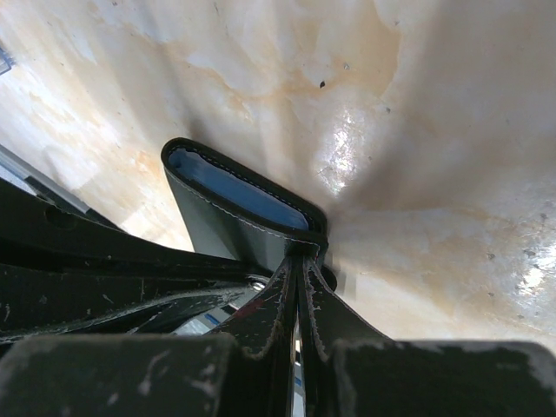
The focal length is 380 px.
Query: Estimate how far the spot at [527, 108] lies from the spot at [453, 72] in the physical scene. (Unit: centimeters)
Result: Around 1.5 centimeters.
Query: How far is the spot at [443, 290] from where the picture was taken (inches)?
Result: Approximately 4.7 inches.
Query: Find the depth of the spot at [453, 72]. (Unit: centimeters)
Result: Roughly 6.9 centimeters.
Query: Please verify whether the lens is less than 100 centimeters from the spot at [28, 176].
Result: Yes
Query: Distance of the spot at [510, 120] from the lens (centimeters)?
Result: Approximately 6.8 centimeters.
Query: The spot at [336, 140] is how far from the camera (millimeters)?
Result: It's about 103 millimeters away.
